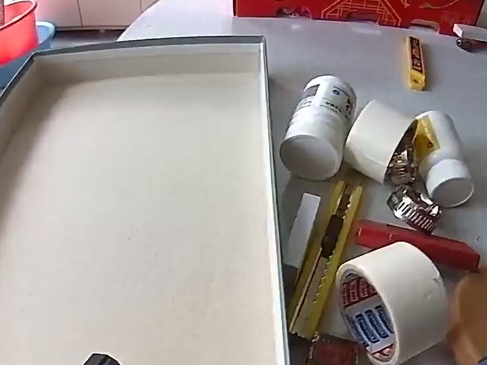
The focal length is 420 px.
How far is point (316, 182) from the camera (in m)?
0.28
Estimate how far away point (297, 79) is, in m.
0.38
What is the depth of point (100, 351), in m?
0.20
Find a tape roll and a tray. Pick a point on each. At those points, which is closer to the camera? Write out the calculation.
Tape roll: pixel (395, 307), depth ≈ 16.7 cm
Tray: pixel (105, 215), depth ≈ 25.5 cm
Compare the depths: 16.7 < 25.5
Closer: tape roll
